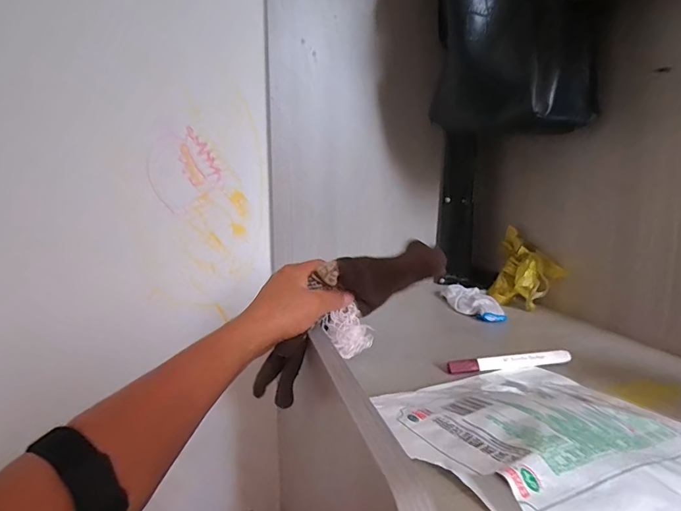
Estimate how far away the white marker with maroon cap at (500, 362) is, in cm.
41.3
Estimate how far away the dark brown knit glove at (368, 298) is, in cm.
42.2
